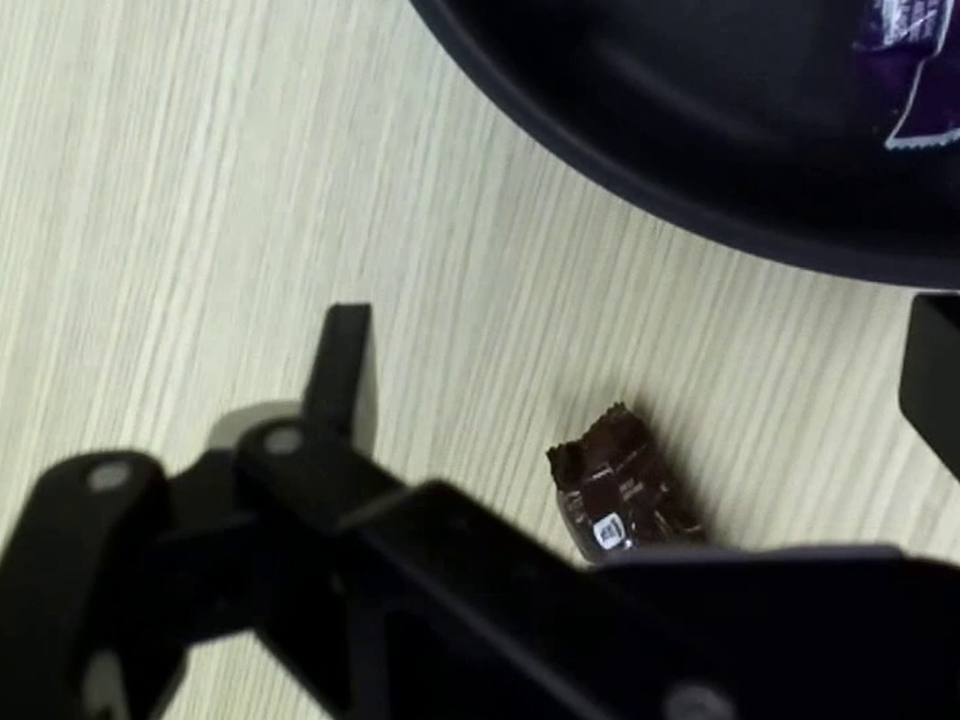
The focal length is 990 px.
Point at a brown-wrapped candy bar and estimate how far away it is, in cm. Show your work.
Location: (630, 499)
Endpoints: (568, 528), (674, 467)
Apparent size = √((674 - 568)² + (528 - 467)²) = 122 px
Physical size ≈ 3.4 cm
Depth = focal length · physical size / apparent size = 990 · 3.4 / 122 = 27.6 cm
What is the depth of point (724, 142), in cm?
25.9
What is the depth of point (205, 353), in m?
0.326
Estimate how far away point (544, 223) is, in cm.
28.4
